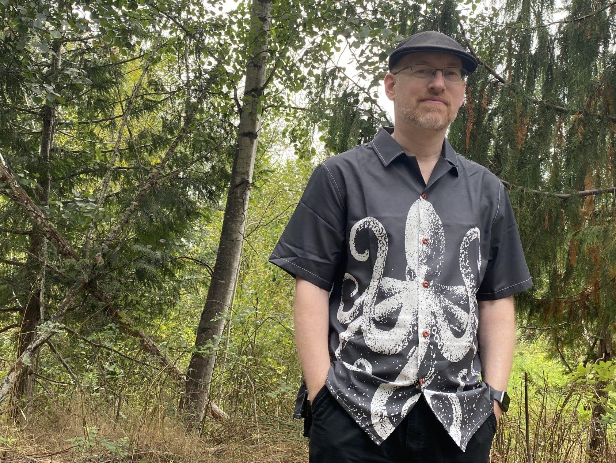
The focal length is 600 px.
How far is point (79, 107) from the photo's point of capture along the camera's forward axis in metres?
6.84

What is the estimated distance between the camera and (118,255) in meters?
6.19

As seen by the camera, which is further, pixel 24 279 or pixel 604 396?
pixel 24 279

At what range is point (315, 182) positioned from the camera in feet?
5.70

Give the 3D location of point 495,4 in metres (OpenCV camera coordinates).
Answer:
(1.33, -1.60, 4.21)

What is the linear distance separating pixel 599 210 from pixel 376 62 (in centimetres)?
221

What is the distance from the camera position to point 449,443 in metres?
1.60

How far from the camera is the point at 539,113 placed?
395cm

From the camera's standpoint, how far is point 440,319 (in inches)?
65.2

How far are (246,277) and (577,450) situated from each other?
6.58 m

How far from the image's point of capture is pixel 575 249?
371 cm

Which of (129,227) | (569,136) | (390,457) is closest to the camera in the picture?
(390,457)

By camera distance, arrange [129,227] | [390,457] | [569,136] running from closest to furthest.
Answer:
[390,457] < [569,136] < [129,227]

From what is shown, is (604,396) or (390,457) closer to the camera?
(390,457)

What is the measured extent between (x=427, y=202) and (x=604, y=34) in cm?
270

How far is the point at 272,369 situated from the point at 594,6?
12.2 ft

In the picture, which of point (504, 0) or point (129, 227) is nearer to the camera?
point (504, 0)

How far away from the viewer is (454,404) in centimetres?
160

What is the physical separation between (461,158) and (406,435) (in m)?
0.88

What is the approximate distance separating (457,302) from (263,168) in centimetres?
976

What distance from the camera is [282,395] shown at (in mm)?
4845

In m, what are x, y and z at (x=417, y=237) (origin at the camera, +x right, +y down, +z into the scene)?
(0.31, 0.02, 1.69)

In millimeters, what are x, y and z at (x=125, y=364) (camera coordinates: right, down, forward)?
(-1871, 1358, 6141)
